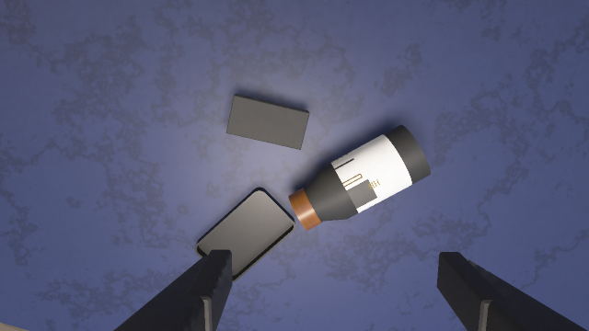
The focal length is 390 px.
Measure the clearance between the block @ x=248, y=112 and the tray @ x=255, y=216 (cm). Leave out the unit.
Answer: 4.0
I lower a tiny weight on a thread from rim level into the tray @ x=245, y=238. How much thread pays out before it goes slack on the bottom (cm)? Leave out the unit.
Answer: 0.8
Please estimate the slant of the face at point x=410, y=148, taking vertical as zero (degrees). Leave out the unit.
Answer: 64
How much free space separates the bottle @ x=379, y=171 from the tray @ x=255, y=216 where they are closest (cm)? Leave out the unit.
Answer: 0.8
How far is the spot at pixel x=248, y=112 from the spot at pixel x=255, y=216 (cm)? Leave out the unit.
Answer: 8.7
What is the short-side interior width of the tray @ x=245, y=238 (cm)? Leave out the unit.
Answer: 4.2
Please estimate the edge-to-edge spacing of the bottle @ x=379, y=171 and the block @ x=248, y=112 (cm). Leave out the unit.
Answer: 2.0
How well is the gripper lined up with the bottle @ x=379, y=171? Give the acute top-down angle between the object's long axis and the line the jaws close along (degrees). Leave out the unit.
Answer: 29
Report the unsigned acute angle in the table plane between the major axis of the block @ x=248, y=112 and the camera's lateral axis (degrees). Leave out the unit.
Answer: 14
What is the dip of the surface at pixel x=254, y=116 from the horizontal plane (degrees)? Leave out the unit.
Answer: 0
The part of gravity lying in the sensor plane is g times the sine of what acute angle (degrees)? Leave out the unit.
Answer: 15
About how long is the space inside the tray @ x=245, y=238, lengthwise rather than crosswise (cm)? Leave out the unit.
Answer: 7.2
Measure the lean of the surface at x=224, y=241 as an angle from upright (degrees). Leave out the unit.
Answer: 90
